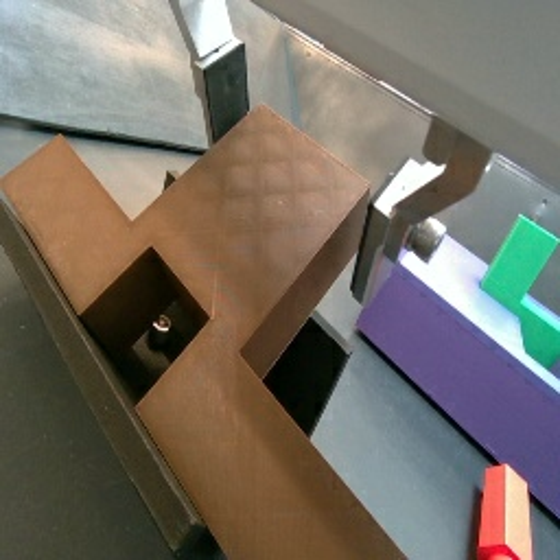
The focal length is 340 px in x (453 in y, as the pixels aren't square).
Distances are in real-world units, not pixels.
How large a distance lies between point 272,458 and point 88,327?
75mm

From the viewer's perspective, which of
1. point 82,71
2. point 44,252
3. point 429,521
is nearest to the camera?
point 44,252

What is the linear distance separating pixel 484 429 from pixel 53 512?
0.238 metres

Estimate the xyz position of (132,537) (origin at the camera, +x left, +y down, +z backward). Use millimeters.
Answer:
(44, 61, -106)

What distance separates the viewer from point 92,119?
293mm

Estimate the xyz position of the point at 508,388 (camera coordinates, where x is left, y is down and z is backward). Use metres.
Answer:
(-0.147, 0.051, -0.211)

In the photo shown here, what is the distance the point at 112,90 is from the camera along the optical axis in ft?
1.023

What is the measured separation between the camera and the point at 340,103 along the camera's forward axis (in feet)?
1.851

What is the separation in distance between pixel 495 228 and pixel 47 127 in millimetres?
528

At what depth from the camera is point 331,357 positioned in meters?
0.138

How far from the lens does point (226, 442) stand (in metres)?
0.096

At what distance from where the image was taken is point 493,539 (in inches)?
5.96

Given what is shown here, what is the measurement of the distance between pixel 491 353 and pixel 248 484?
190 mm

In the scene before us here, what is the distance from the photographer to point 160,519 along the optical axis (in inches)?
3.04

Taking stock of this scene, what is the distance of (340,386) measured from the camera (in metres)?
0.209

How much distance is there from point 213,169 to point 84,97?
8.59 inches

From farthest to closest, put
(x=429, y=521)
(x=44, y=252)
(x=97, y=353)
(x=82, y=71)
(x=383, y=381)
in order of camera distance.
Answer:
(x=82, y=71) > (x=383, y=381) > (x=429, y=521) > (x=44, y=252) > (x=97, y=353)

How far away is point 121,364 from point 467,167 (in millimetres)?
133

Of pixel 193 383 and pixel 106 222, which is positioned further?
pixel 106 222

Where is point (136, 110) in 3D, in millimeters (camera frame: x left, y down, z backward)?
(133, -123, -330)

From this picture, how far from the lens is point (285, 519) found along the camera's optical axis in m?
0.087

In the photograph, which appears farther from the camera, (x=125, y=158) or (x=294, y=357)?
(x=125, y=158)

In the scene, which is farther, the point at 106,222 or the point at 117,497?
the point at 106,222
